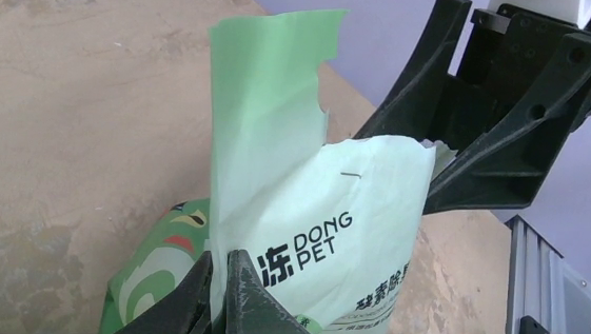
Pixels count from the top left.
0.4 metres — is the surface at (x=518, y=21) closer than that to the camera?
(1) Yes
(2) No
1
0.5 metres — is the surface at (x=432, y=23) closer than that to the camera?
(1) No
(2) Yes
2
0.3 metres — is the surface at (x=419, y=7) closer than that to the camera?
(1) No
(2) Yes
1
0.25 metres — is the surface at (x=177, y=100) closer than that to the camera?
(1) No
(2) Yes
1
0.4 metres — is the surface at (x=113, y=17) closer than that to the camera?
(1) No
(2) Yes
1
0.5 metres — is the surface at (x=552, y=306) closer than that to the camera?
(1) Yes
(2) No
2
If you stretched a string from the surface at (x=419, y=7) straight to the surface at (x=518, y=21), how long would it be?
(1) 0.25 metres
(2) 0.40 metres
2
